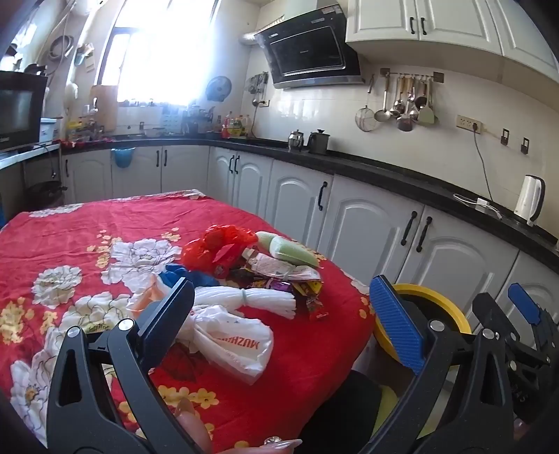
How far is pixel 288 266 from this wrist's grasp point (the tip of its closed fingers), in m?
0.187

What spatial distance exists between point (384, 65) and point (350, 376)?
1597 millimetres

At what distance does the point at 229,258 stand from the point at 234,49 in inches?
102.21

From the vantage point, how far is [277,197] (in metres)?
1.153

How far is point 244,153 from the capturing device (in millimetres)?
1331

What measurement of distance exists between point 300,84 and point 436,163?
1218 millimetres

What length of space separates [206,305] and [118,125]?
215.5cm

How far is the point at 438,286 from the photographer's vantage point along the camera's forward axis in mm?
572

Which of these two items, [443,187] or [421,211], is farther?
[443,187]

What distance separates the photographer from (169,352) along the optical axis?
0.614 ft

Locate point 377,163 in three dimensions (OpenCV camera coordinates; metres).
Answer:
(0.617, -0.374, 1.224)

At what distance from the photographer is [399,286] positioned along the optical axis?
0.474m

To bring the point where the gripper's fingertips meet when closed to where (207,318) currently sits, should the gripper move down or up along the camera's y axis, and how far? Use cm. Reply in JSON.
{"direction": "down", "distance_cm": 6.3}

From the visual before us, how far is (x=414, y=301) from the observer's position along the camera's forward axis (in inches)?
18.14

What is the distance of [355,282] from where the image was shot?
0.383 m

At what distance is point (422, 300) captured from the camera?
0.451m

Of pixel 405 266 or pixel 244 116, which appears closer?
pixel 405 266

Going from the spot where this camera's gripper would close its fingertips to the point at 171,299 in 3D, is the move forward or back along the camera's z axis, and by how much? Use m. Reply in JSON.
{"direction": "back", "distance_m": 0.045}

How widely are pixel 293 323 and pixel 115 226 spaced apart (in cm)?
44.8

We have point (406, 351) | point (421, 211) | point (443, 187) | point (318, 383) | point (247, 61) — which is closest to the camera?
point (406, 351)

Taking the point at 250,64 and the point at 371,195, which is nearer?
the point at 371,195

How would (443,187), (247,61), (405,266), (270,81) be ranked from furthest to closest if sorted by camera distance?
(247,61) → (270,81) → (443,187) → (405,266)

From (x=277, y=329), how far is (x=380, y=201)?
633 mm

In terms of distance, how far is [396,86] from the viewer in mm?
1002

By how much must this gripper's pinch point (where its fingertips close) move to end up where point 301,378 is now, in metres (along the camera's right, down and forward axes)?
(0.025, 0.138, 0.061)

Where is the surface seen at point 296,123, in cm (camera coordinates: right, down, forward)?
(14.2, -83.5, 168.5)

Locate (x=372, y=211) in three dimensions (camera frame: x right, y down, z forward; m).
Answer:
(0.348, -0.041, 0.755)
